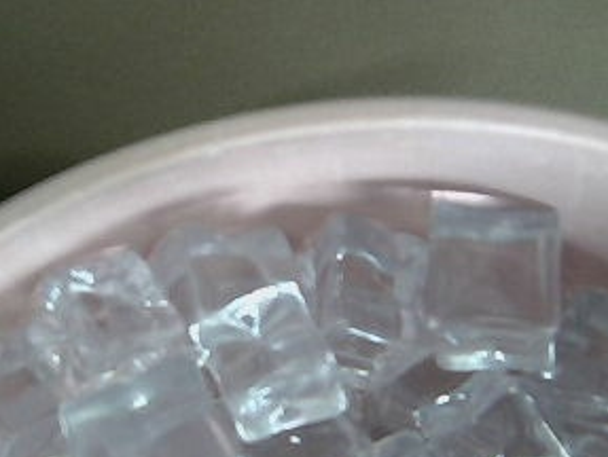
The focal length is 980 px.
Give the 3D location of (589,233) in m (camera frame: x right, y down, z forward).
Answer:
(0.045, 0.001, 0.164)

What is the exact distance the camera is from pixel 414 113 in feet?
0.390

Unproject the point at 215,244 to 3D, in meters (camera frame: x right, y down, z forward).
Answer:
(-0.015, 0.003, 0.167)

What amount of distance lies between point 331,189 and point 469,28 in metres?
0.072

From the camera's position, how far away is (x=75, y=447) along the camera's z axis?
6.01 inches

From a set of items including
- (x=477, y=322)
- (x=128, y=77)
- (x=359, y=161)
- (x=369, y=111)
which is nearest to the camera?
(x=369, y=111)

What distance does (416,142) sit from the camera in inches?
5.14

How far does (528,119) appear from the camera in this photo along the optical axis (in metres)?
0.121

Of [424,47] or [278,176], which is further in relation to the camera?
[424,47]

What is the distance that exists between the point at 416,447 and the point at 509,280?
0.032 metres

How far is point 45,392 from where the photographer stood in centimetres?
15.8

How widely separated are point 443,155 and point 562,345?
0.050 metres

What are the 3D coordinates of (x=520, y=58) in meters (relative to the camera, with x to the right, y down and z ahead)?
(0.046, -0.037, 0.222)

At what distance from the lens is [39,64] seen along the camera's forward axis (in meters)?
0.210

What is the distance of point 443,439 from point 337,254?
36 mm

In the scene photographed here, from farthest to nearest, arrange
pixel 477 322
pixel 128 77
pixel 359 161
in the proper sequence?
pixel 128 77 → pixel 477 322 → pixel 359 161

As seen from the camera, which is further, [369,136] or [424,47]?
[424,47]

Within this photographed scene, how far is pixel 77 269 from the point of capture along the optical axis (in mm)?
160

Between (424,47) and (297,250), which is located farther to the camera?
(424,47)

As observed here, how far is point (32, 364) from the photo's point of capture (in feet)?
0.523

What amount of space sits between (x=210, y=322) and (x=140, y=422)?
0.065ft

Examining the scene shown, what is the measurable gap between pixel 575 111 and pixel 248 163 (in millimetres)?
111

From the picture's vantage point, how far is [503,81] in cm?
22.2
